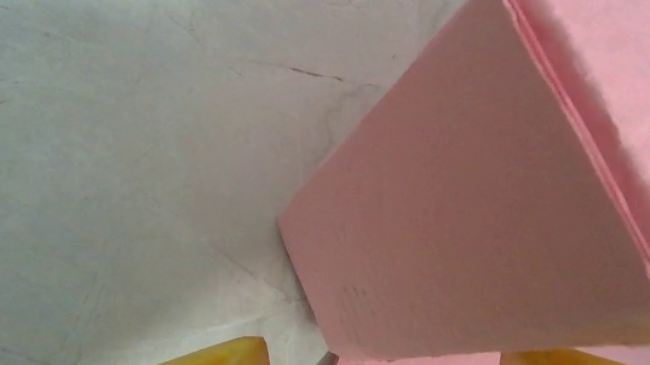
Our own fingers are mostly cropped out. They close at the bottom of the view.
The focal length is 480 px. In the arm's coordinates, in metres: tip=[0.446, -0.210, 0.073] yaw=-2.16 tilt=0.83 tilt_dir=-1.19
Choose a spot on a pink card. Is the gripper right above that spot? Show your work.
Pink card: at (530, 197)
Where the gripper would land: (290, 339)
Error right in the image: about -0.004 m
Error up in the image: about 0.026 m
Image right, in the arm's axes = (cos(yaw), sin(yaw)) = (cos(-2.16), sin(-2.16)) = (-0.556, -0.831)
Image up, in the arm's axes = (-sin(yaw), cos(yaw)) = (0.831, -0.556)
Move = error right * image right + error up * image up = -0.004 * (-0.556, -0.831) + 0.026 * (0.831, -0.556) = (0.024, -0.011) m
Target = tip + move = (0.446, -0.210) + (0.024, -0.011) = (0.470, -0.221) m
Distance to move = sqrt(0.024^2 + (-0.011)^2) = 0.026 m
Lined up (within 0.02 m)? 0.026 >= 0.02, so no
